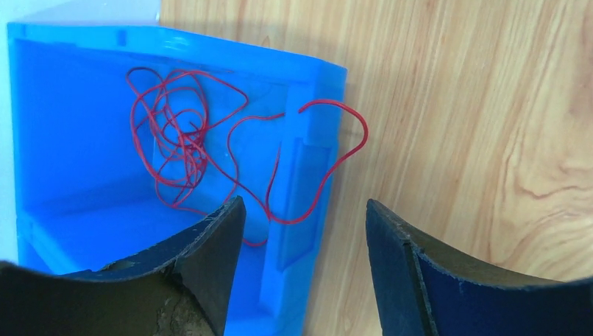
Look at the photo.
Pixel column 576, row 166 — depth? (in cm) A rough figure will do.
The camera is 14 cm from pixel column 576, row 166.

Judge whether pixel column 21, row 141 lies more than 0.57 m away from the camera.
no

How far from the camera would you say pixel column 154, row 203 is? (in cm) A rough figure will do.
It's 31 cm away.

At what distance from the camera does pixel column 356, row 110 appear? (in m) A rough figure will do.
0.20 m.

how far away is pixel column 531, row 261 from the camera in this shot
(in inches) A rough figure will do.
6 in, roughly.

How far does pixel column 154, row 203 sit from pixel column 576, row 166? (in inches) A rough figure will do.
Close to 12 in.

